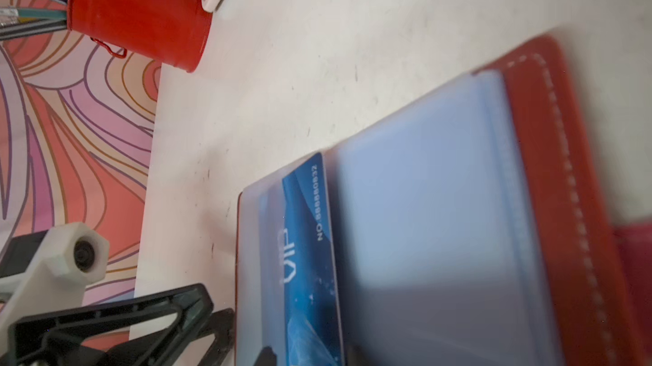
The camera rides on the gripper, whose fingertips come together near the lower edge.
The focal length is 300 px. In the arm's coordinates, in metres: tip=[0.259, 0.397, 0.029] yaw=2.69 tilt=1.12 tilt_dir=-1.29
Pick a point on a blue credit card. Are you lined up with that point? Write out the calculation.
Blue credit card: pixel (314, 358)
Where the gripper would land if it went straight down: (315, 362)
Gap right in the image ~ 0.000 m
Gap up in the image ~ 0.001 m
Image right, in the arm's axes = (cos(yaw), sin(yaw)) = (cos(2.69), sin(2.69)) = (-0.900, 0.436)
Image up, in the arm's axes = (-sin(yaw), cos(yaw)) = (-0.436, -0.900)
Move = gap right * image right + gap up * image up = 0.000 * (-0.900, 0.436) + 0.001 * (-0.436, -0.900) = (0.000, -0.001) m
Target = tip + move = (0.259, 0.397) + (0.000, -0.001) = (0.259, 0.396) m
Length of the move = sqrt(0.000**2 + (-0.001)**2) = 0.001 m
Lined up (within 0.02 m)? 0.001 < 0.02, so yes
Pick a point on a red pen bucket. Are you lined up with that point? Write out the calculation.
Red pen bucket: pixel (134, 1)
Where the gripper would land if it went straight down: (315, 362)
Gap right in the image ~ -0.194 m
Gap up in the image ~ 0.251 m
Image right, in the arm's axes = (cos(yaw), sin(yaw)) = (cos(2.69), sin(2.69)) = (-0.900, 0.436)
Image up, in the arm's axes = (-sin(yaw), cos(yaw)) = (-0.436, -0.900)
Move = gap right * image right + gap up * image up = -0.194 * (-0.900, 0.436) + 0.251 * (-0.436, -0.900) = (0.065, -0.310) m
Target = tip + move = (0.259, 0.397) + (0.065, -0.310) = (0.324, 0.087) m
Length of the move = sqrt(0.065**2 + (-0.310)**2) = 0.317 m
Lined up (within 0.02 m)? 0.317 >= 0.02, so no
